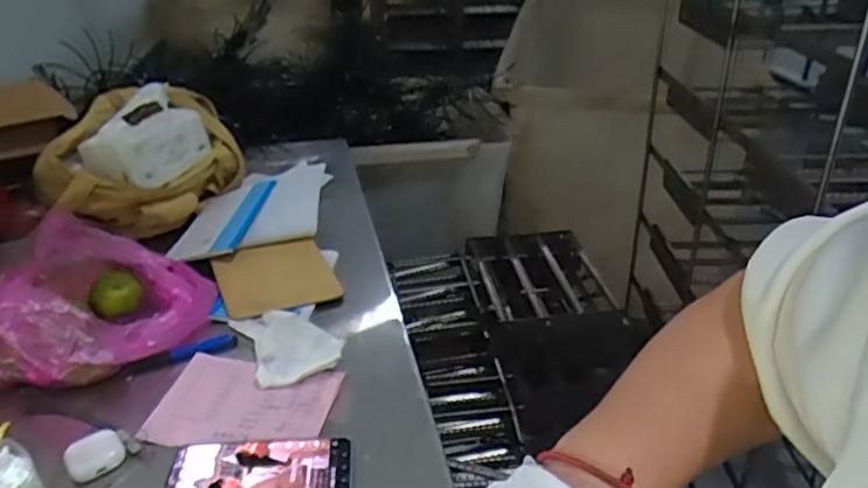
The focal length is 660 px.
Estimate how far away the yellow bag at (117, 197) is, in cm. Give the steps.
Opposite edges: (33, 165), (245, 164)
Physical size ≈ 31.6 cm
Apparent size = sqrt((245 - 33)^2 + (165 - 164)^2) = 212 px
Distance from the camera = focal length * physical size / apparent size = 660 * 31.6 / 212 = 98.4 cm
